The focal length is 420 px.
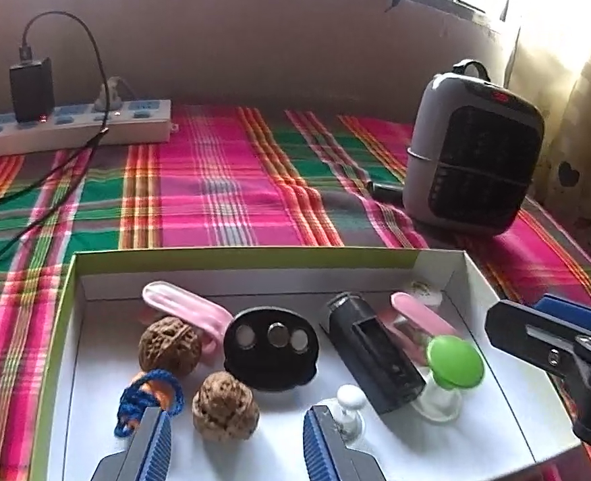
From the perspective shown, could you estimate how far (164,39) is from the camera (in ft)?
1.630

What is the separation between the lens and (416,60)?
24.34 inches

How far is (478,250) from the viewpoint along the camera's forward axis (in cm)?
34.2

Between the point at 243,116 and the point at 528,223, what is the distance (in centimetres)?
36.3

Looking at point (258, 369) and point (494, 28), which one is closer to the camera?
point (258, 369)

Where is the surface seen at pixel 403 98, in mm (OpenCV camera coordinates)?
(182, -236, 646)

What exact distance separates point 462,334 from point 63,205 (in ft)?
1.004

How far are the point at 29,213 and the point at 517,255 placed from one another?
0.425 meters

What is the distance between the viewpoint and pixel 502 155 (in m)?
0.311

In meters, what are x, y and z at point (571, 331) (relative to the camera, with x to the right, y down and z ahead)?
(0.095, 0.025, 0.117)

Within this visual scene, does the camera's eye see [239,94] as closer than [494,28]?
Yes

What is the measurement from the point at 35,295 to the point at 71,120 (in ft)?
0.790

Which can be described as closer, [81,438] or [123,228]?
[81,438]

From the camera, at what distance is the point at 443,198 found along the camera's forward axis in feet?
1.079

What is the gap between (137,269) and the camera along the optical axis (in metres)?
0.212

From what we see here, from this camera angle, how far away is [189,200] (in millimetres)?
317

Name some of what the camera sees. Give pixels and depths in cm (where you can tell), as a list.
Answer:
- blue cord charm (147, 400)
- walnut (224, 405): 15.0 cm
- small white knob (349, 402): 15.7 cm
- black oval disc (272, 348): 19.2 cm
- power strip (75, 127): 37.0 cm
- shallow box (507, 388): 21.2 cm

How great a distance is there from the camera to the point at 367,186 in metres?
0.395
